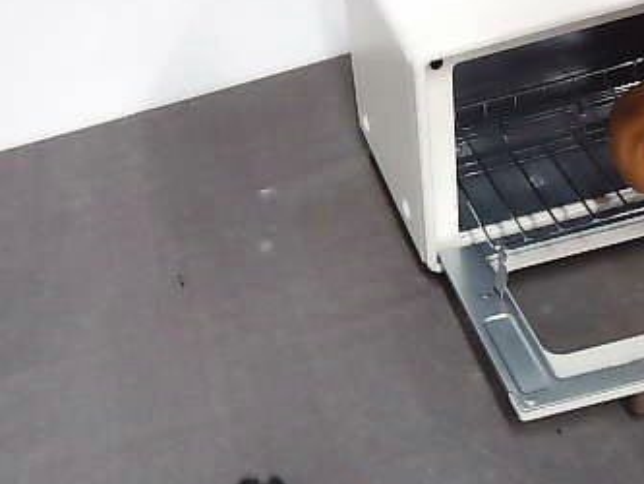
Let me know how far beyond pixel column 583, row 289 pixel column 592, row 115 sits along the viewing direction. Round it. Say it as you would aloud.
Ten centimetres.
From the camera, how far is the oven located at column 401, row 80? Round it. Say it as you would aloud.
Fifty-nine centimetres.
Does the gap between the lens and pixel column 231, row 200 exceed 140 centimetres?
No.
I'd like to know which is nearer the camera: the table located at column 74, row 368 or pixel column 275, row 62.
The table located at column 74, row 368.
Quick one: depth of pixel column 231, row 171? Round it. Say it as you would aloud.
Eighty-one centimetres.
Which of pixel column 592, row 210 and pixel column 87, row 211 is at the front, depth-wise?
Pixel column 592, row 210.
I'd like to know the distance between the table located at column 74, row 368 and the oven located at column 401, row 80. Round it. Say it as you would aloud.
Thirty-two centimetres.
